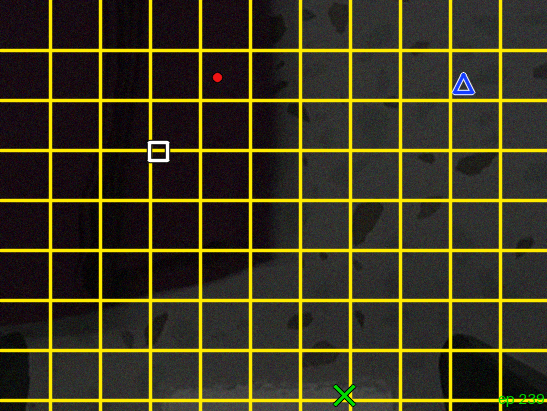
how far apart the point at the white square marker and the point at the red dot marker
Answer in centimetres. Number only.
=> 5.2
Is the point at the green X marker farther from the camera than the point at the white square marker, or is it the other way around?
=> point at the white square marker
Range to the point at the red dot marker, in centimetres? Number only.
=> 40.1
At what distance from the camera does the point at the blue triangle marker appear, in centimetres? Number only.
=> 36.2
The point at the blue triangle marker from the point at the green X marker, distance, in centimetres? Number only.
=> 16.2
